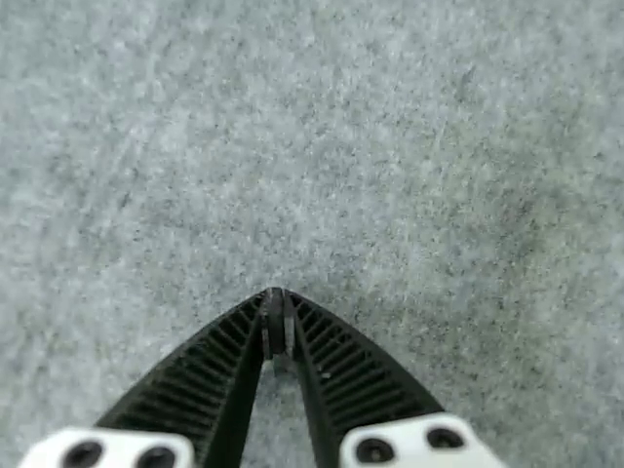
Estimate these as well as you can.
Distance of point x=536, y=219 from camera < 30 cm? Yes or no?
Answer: Yes.
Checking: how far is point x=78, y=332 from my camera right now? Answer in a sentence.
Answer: From where the picture was taken, point x=78, y=332 is about 13 cm away.
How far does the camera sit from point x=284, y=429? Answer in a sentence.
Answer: In camera coordinates, point x=284, y=429 has a depth of 13 cm.
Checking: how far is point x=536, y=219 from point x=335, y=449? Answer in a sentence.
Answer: Point x=536, y=219 and point x=335, y=449 are 10 cm apart.
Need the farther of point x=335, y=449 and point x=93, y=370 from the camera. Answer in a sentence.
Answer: Of point x=335, y=449 and point x=93, y=370, the more remote from the camera is point x=93, y=370.
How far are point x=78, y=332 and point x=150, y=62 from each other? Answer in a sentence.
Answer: A string stretched from point x=78, y=332 to point x=150, y=62 would measure 8 cm.
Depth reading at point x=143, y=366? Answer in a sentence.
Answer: The camera sees point x=143, y=366 at a depth of 13 cm.
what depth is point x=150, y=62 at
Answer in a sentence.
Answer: Measured from the camera, point x=150, y=62 is 14 cm away.
